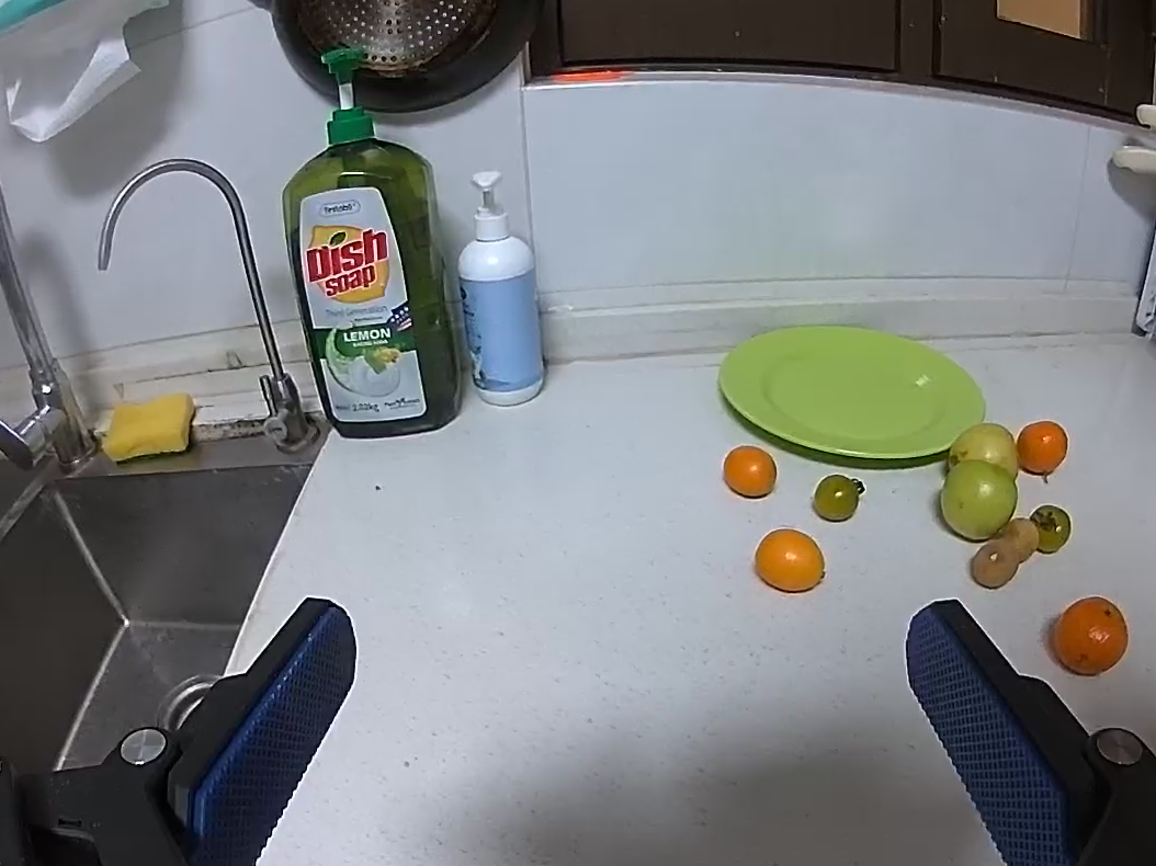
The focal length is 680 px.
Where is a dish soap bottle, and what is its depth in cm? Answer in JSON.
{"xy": [501, 309], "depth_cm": 50.2}
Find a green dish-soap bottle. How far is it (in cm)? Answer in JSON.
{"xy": [361, 211], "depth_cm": 41.7}
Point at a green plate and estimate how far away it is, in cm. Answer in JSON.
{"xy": [860, 394], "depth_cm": 53.6}
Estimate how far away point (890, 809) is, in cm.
23.5
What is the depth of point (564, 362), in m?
0.614
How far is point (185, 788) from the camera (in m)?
0.057
